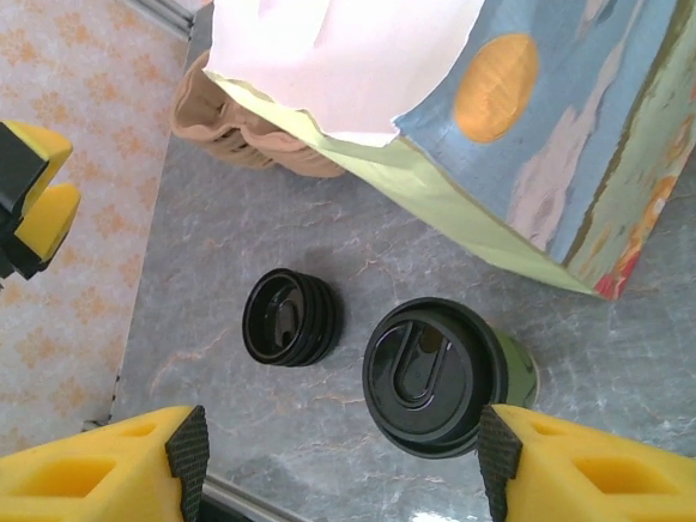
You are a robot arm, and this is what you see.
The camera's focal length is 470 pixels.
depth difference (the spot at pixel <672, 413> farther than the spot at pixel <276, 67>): 11.7cm
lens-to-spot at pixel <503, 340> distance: 26.8cm
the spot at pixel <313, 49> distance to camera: 16.3cm
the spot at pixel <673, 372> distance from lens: 28.7cm
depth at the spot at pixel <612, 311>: 31.3cm
